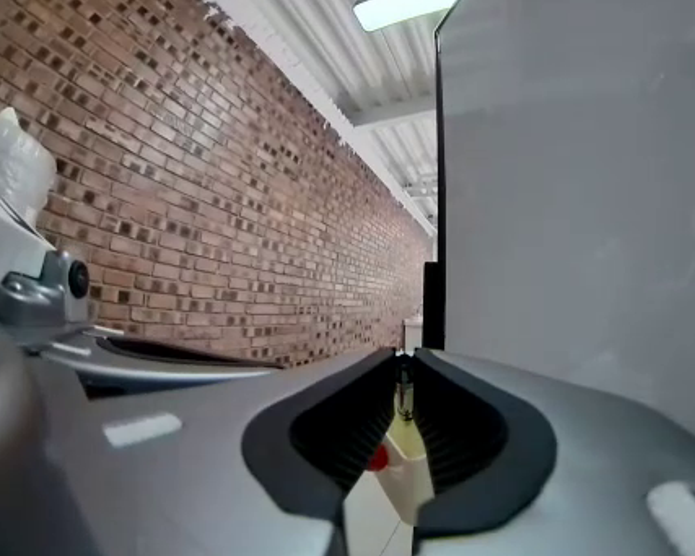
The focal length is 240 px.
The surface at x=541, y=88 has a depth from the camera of 149 millimetres.
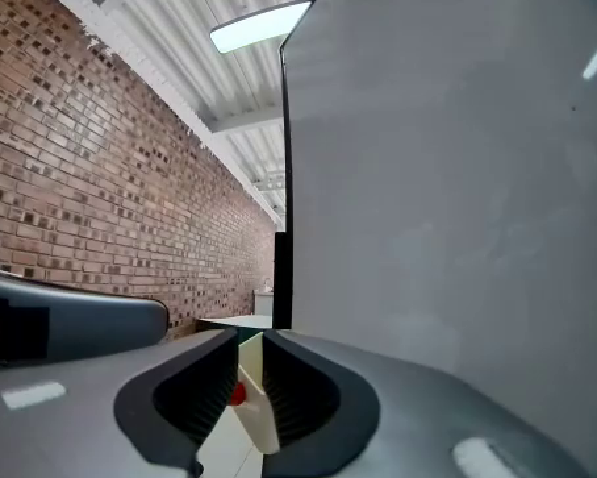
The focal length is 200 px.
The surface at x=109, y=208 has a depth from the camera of 817 millimetres.
